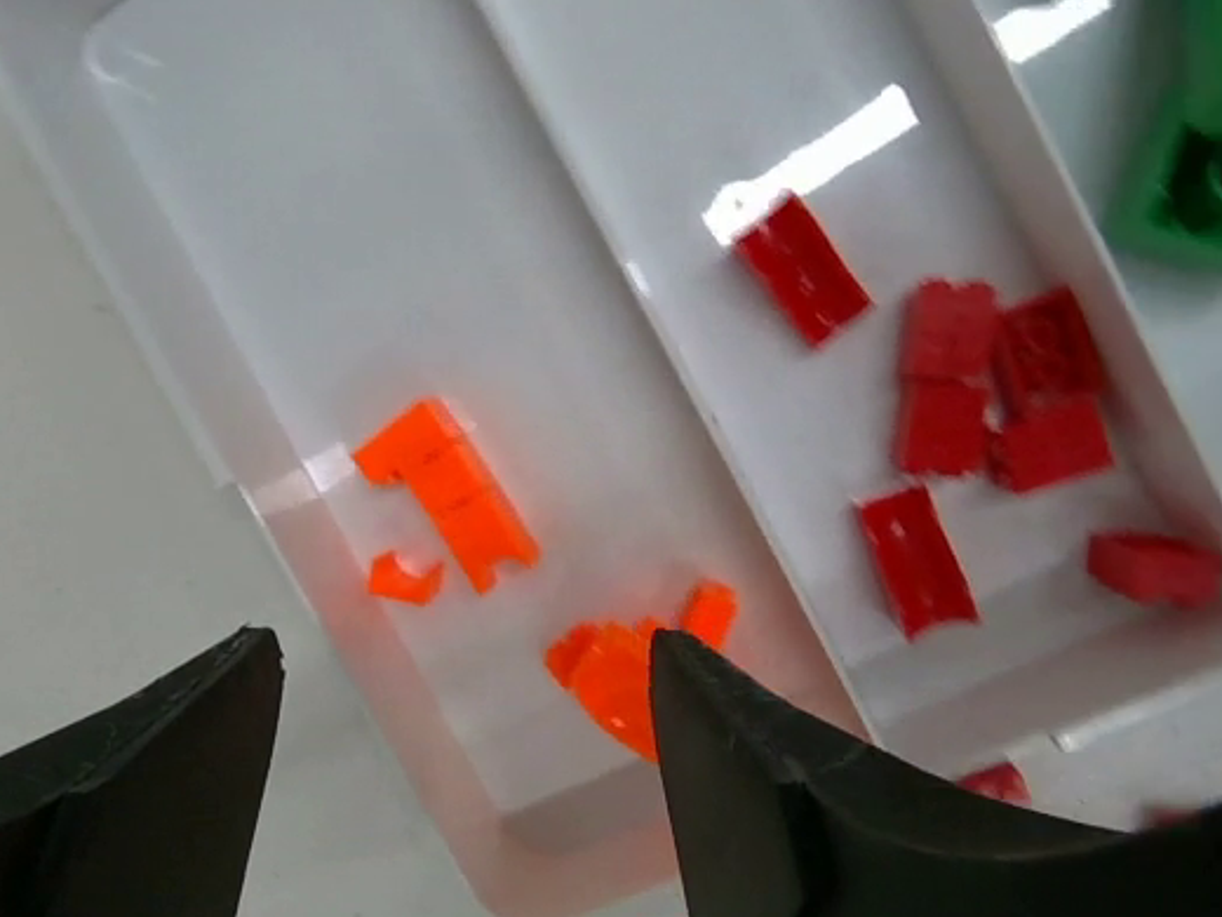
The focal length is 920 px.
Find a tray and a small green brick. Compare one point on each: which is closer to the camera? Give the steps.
Tray: at (358, 196), depth ≈ 23.4 cm
Small green brick: at (1173, 212), depth ≈ 18.1 cm
Comparison: 18.1 < 23.4
Closer: small green brick
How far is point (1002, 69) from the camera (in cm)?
19.0
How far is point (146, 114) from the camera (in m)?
0.242
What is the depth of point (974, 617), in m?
0.208
